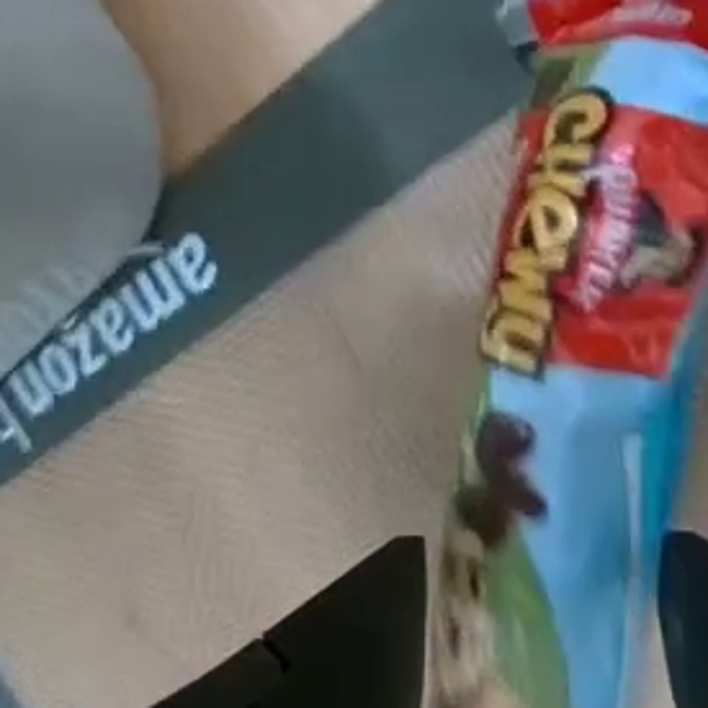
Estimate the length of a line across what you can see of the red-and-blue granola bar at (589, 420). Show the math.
Physical size: about 2.8 cm
Opposite edges: (479, 408), (689, 431)
Size in pixels = sqrt((689 - 479)^2 + (431 - 408)^2) = 211 px
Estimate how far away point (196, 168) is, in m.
0.138
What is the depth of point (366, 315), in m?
0.136
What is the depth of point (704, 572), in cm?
9.2
